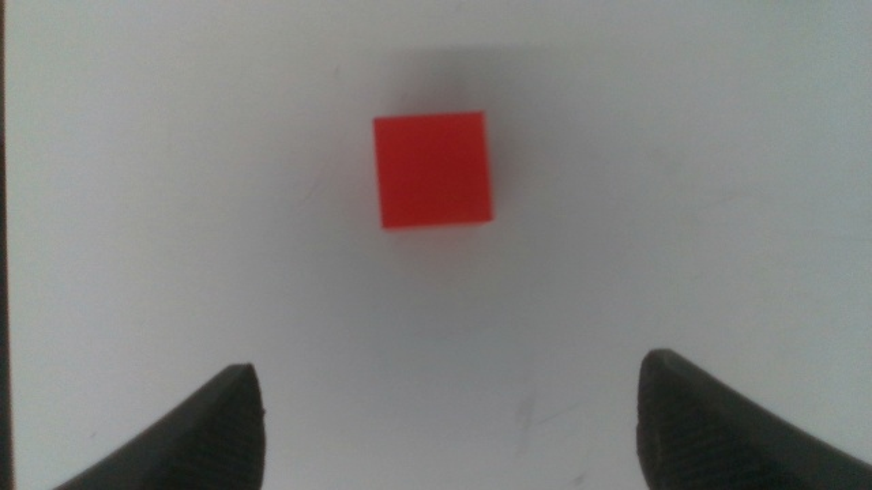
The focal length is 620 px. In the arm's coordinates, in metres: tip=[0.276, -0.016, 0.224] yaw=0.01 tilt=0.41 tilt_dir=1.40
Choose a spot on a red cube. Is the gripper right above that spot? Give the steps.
Red cube: at (431, 147)
Spot straight below the gripper: (419, 322)
Error right in the image ~ 0.006 m
Error up in the image ~ 0.079 m
Image right, in the arm's axes = (cos(yaw), sin(yaw)) = (cos(0.01), sin(0.01)) = (1.000, 0.010)
Image up, in the arm's axes = (-sin(yaw), cos(yaw)) = (-0.010, 1.000)
Move = error right * image right + error up * image up = 0.006 * (1.000, 0.010) + 0.079 * (-0.010, 1.000) = (0.005, 0.079) m
Target = tip + move = (0.276, -0.016) + (0.005, 0.079) = (0.281, 0.063) m
Length of the move = sqrt(0.005**2 + 0.079**2) = 0.079 m
Lined up (within 0.02 m)? 0.079 >= 0.02, so no
